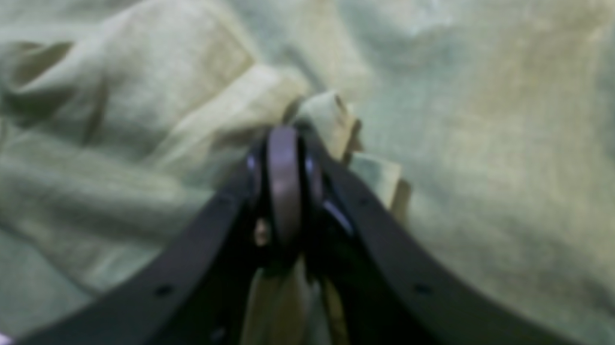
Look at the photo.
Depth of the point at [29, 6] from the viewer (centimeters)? ~14.7 cm.
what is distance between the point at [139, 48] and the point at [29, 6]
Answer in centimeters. ~6.9 cm.
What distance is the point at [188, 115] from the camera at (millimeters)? ~127 mm.
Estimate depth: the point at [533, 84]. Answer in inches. ~5.0 in.
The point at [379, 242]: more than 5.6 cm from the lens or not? Yes.
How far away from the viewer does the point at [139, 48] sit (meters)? ~0.130 m.
